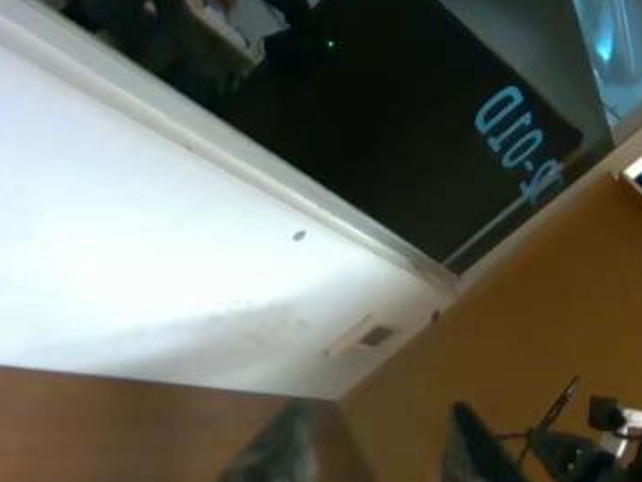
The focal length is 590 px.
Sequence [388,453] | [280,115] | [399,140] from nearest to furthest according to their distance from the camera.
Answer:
[280,115], [399,140], [388,453]

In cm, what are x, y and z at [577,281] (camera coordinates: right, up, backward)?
(50.8, -8.0, -112.3)

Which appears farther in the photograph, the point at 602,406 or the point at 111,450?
the point at 111,450

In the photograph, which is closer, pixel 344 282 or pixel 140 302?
pixel 140 302

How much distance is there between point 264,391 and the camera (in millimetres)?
1146

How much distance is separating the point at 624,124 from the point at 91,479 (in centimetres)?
112.1

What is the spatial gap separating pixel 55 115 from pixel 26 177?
7.2 cm

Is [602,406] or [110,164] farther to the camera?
[602,406]

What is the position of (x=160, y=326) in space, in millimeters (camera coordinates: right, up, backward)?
(-212, -114, -828)

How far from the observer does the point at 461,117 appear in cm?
88.0

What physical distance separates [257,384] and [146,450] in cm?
30.1

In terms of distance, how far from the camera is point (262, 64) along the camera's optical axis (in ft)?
2.20

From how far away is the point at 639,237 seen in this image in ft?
3.51

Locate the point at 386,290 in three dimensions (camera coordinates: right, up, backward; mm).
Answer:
(120, -88, -1060)

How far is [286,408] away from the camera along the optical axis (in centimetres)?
117.1

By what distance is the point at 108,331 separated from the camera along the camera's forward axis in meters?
0.78

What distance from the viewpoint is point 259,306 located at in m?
0.90

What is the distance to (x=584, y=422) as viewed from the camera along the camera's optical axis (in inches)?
41.00

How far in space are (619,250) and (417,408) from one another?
0.53 m

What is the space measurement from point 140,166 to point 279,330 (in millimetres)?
454

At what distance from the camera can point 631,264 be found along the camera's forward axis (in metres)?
1.07

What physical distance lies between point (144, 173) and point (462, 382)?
839 mm

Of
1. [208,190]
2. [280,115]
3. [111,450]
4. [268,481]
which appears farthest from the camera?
[111,450]
